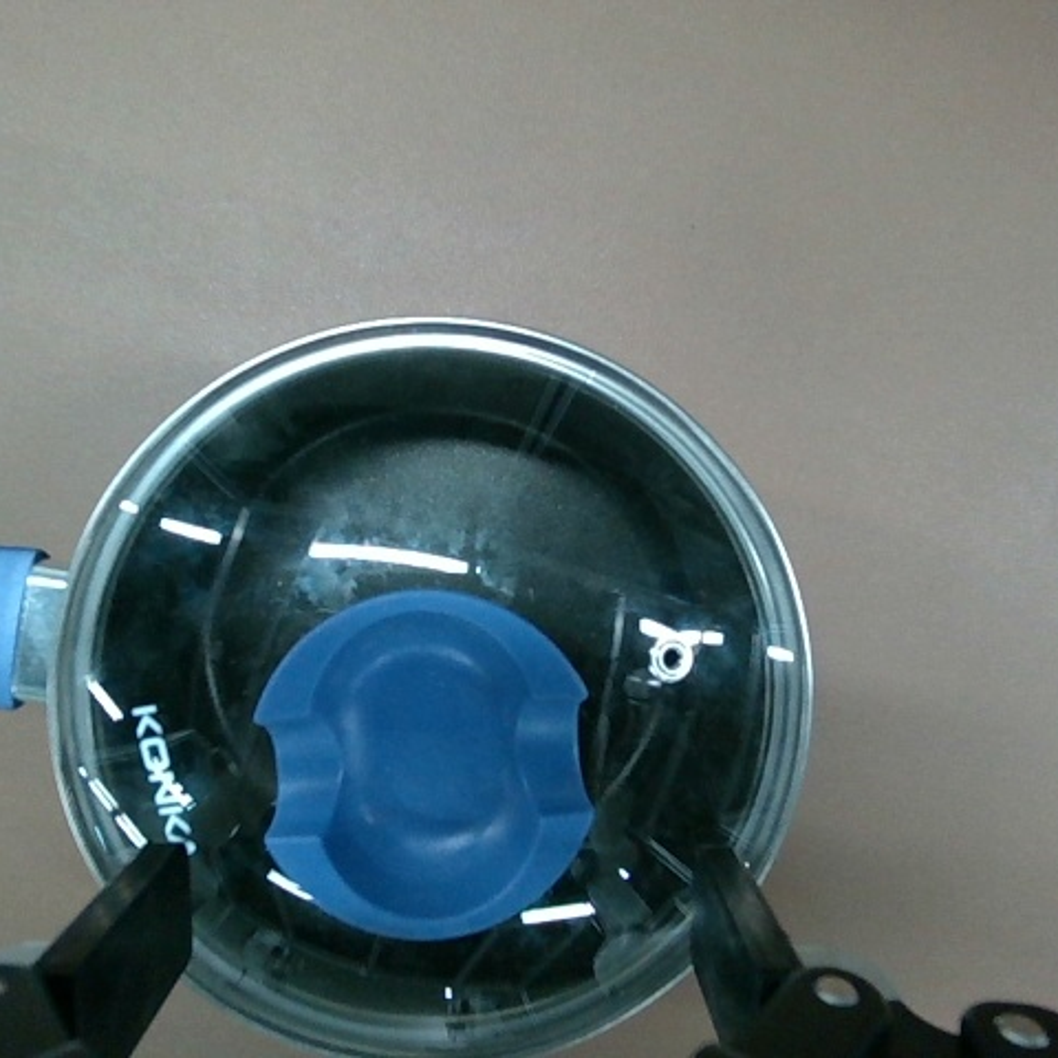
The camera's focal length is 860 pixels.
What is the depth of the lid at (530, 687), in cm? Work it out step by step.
Actual span ≈ 17.4 cm
Opposite edges: (56, 687), (807, 687)
Span in the image = 807 - 56 = 751 px
Distance from the camera = focal length · actual span / span in the image = 860 · 17.4 / 751 = 19.9 cm
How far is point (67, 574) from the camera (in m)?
0.20
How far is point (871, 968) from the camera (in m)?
0.29
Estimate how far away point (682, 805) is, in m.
0.21
